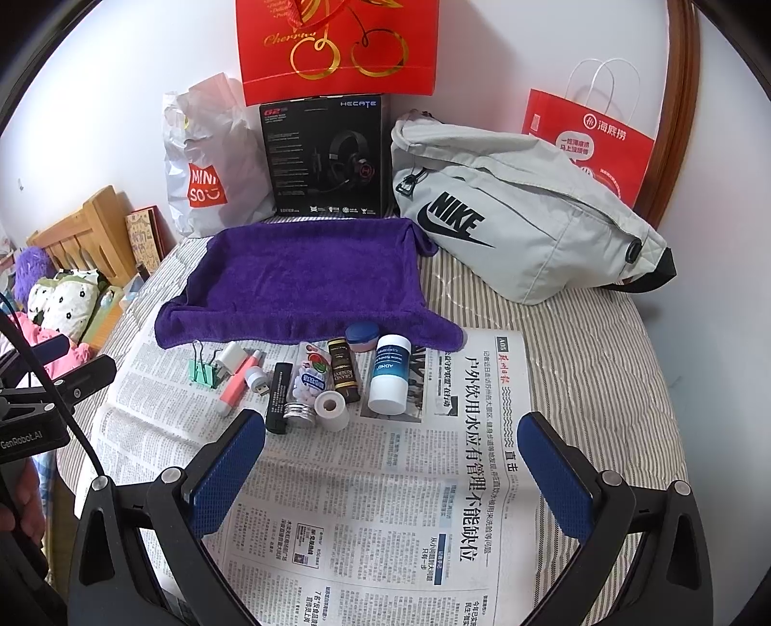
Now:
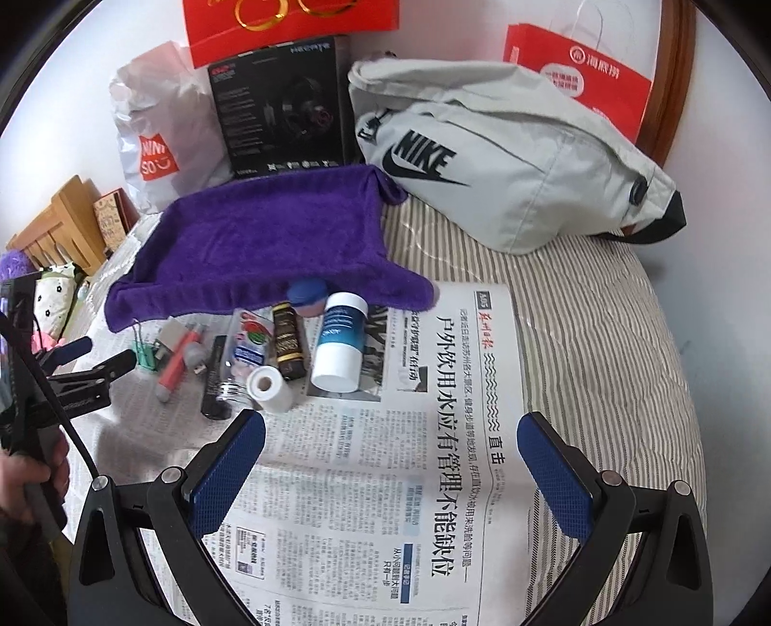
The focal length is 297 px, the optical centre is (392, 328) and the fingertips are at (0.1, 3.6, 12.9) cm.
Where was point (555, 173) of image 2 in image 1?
[565, 241]
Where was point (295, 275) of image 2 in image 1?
[351, 317]
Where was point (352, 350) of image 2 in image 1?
[402, 381]
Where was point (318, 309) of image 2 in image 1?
[369, 346]
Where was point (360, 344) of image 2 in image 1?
[406, 376]
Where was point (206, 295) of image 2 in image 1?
[266, 326]
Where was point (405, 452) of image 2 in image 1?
[442, 461]
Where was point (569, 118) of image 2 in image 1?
[578, 195]
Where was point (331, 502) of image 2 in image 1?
[383, 500]
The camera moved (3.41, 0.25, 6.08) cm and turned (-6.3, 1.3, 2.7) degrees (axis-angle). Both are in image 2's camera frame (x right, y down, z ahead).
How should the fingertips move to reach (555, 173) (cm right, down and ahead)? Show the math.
Match in image 1: (565, 241)
Lens distortion: too large to triangulate
Estimated depth ≈ 20.9 cm
Right of the camera ≈ 14.6 cm
Down from the camera ≈ -13.8 cm
Offset = (right, down, depth) - fingertips = (14.6, -13.8, 20.9) - (0.1, 3.6, 12.9) = (14.5, -17.4, 8.0) cm
Is that point where the fingertips would close? no
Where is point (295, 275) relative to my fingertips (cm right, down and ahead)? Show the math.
Match in image 1: (351, 317)
Lens distortion: too large to triangulate
Estimated depth ≈ 24.6 cm
Right of the camera ≈ -8.4 cm
Down from the camera ≈ -4.6 cm
Offset = (right, down, depth) - fingertips = (-8.4, -4.6, 24.6) - (0.1, 3.6, 12.9) = (-8.5, -8.2, 11.7) cm
Is that point where the fingertips would close? no
